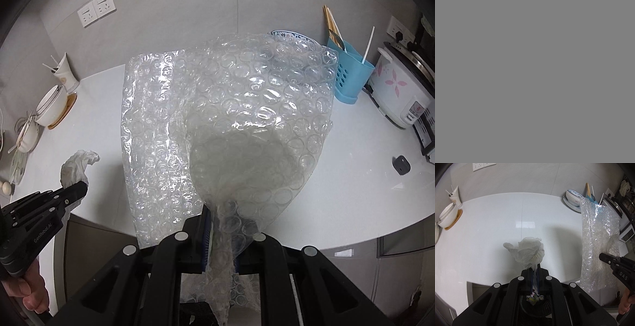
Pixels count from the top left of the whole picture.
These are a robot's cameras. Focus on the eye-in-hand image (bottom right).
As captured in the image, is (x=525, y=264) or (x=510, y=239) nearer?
(x=525, y=264)

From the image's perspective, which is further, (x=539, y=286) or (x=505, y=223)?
(x=505, y=223)

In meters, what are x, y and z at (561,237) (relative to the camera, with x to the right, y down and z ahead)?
(0.109, -0.033, 0.298)

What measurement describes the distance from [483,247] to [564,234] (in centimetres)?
32.1

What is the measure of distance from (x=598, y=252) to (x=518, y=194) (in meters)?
0.525

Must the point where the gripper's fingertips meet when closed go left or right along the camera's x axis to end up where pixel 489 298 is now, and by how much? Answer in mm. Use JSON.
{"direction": "left", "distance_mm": 41}

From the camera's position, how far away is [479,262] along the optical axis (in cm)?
20.6

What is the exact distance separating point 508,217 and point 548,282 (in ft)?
1.024

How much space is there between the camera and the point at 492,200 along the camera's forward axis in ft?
1.204

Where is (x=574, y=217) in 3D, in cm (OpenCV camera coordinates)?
(23.7, -15.9, 38.4)

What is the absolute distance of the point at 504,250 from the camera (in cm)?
24.0

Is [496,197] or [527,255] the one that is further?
[496,197]

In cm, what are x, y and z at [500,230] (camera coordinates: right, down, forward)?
(-12.9, -5.8, 27.3)

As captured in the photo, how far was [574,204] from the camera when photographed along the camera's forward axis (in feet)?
1.350

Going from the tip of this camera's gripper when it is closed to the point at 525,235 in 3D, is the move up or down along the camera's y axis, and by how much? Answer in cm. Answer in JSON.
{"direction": "up", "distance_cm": 7.0}

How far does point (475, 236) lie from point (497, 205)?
0.209 metres

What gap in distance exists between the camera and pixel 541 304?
0.588 meters

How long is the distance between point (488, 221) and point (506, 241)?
14.5 cm

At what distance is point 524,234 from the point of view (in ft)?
0.916

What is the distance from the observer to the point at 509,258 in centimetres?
23.0

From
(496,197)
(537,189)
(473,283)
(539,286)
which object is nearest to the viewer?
(539,286)

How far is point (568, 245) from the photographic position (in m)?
0.286

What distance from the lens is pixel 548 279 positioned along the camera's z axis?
0.075m

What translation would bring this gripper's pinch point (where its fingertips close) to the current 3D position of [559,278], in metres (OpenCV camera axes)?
(0.080, 0.072, 0.091)

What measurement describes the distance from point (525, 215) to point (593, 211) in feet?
0.891

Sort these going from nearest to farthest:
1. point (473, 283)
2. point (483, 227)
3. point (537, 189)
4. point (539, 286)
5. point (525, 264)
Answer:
point (539, 286), point (525, 264), point (473, 283), point (483, 227), point (537, 189)

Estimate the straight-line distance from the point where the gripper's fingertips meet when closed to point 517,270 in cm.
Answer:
10.8
